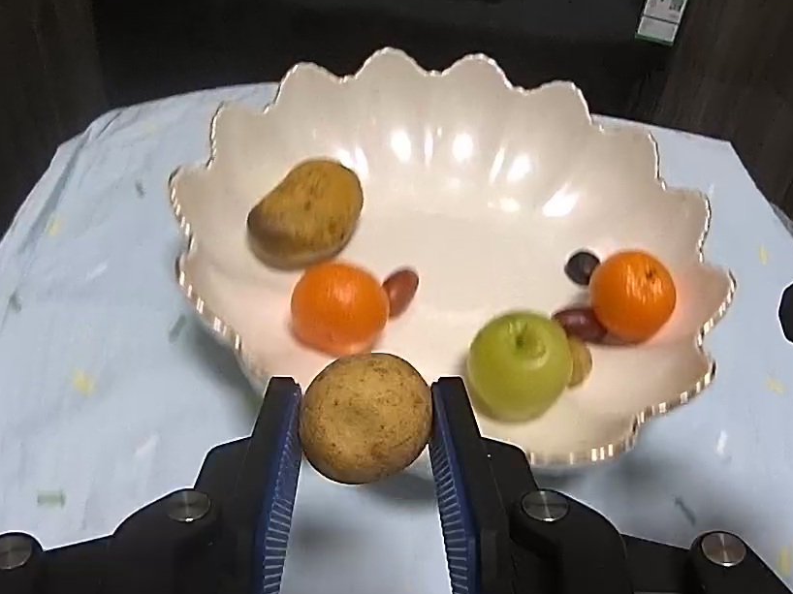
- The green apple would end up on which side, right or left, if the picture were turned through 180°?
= left
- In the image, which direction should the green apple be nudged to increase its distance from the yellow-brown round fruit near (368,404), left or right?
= right
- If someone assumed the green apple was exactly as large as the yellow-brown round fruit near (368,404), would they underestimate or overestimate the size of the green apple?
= underestimate
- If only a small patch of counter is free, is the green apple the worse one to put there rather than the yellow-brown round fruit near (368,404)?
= yes
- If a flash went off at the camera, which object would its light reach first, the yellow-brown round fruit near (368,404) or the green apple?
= the yellow-brown round fruit
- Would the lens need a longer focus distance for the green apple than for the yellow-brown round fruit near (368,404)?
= yes
